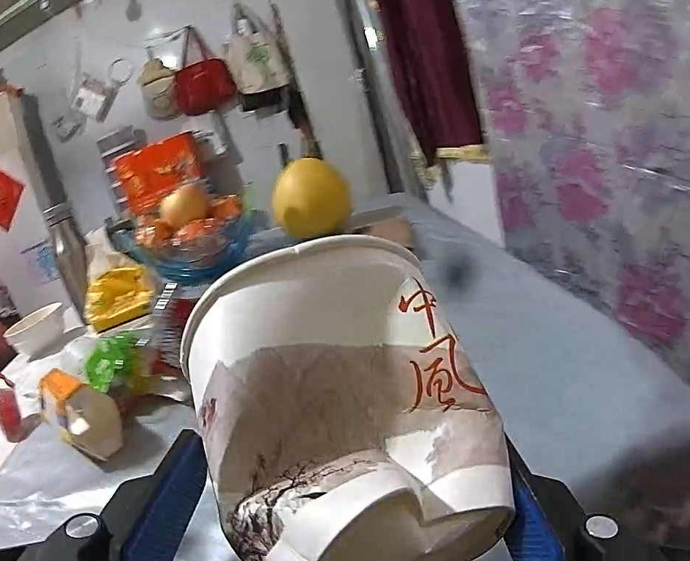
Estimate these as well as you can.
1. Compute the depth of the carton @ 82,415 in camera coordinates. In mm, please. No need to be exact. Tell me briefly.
Looks like 283 millimetres.
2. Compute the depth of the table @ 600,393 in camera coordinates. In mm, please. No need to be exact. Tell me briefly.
Looks like 215 millimetres.
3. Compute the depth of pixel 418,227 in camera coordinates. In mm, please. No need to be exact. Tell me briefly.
Looks like 645 millimetres.
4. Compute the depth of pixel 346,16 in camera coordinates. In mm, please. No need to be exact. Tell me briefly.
Looks like 2193 millimetres.
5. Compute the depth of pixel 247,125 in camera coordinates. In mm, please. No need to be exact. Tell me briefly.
Looks like 2509 millimetres.
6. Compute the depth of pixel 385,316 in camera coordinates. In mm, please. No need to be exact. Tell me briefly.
Looks like 111 millimetres.
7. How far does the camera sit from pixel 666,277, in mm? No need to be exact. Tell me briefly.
387 millimetres.
